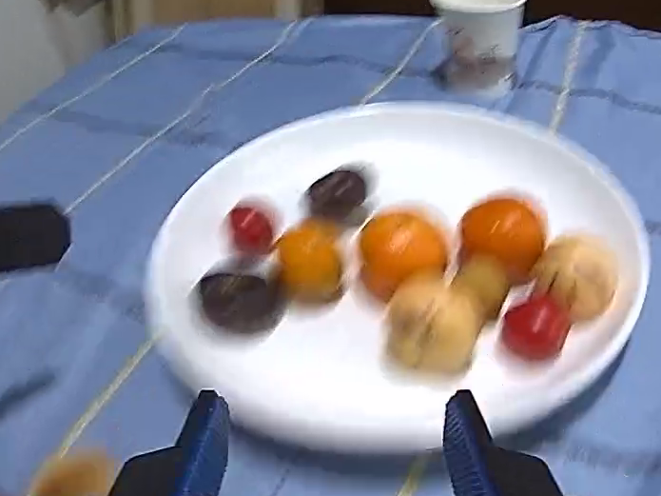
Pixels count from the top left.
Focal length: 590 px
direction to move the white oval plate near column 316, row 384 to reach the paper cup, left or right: right
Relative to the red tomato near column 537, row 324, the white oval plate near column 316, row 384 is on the left in the image.
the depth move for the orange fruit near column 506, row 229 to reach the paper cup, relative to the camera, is farther
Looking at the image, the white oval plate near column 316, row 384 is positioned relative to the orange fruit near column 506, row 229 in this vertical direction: down.
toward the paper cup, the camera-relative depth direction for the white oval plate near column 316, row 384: farther
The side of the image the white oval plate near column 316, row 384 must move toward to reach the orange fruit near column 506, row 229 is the right.
